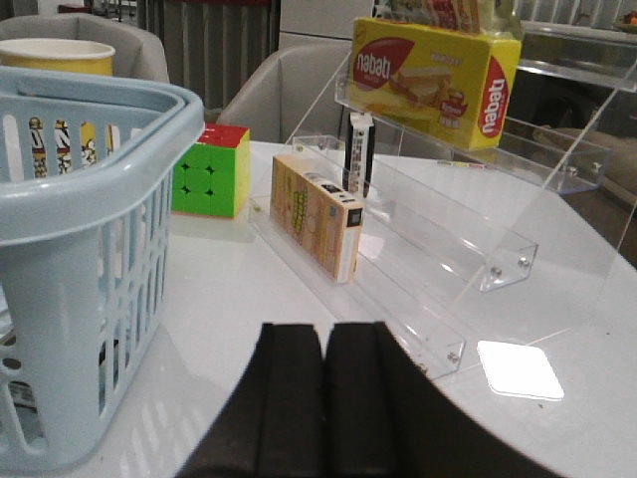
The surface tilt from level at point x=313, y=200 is 89°.
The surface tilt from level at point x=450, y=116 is 87°.
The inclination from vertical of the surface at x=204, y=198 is 1°.
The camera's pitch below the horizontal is 28°.
